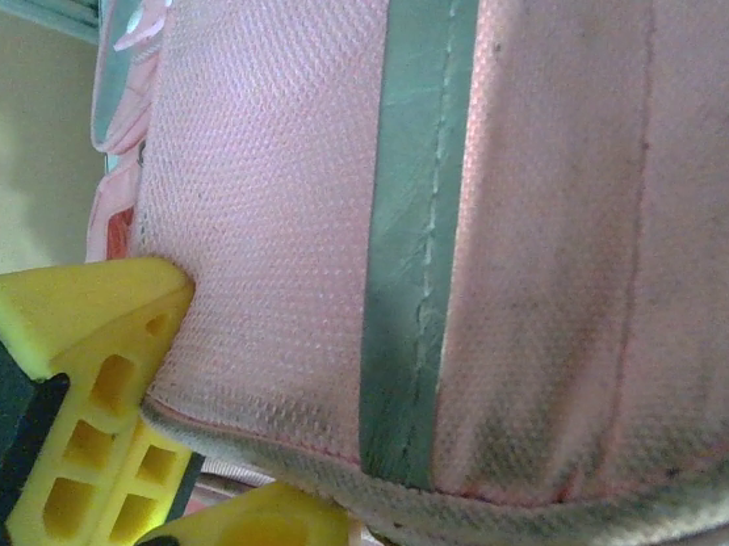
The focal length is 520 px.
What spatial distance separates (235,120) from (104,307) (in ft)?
0.157

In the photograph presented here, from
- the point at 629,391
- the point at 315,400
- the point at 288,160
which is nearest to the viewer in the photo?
the point at 629,391

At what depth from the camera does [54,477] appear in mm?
91

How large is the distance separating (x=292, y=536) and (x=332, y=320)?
3.2 centimetres

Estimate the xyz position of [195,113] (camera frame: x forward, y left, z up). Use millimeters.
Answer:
(125, 40, 38)

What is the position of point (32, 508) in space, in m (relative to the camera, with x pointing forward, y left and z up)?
(0.088, 0.057, -0.040)

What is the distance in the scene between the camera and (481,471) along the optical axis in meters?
0.062

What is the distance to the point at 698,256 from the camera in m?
0.060

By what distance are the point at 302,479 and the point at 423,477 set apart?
0.020m

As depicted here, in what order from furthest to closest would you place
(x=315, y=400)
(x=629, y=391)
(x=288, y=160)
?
1. (x=288, y=160)
2. (x=315, y=400)
3. (x=629, y=391)

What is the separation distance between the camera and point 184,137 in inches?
4.93

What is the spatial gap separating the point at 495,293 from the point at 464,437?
19 mm

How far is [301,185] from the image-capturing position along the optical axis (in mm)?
99

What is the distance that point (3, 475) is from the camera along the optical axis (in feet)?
0.272

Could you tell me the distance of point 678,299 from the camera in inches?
2.36

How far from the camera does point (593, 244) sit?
6.6cm

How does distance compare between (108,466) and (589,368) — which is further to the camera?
(108,466)

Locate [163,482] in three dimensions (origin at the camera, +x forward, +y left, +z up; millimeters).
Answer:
(115, 45, -47)

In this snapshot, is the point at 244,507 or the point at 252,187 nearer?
the point at 244,507

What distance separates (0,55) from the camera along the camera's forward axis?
0.568m

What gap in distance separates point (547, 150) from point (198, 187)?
0.261ft

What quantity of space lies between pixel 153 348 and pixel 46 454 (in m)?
0.026

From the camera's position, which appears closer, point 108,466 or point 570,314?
point 570,314
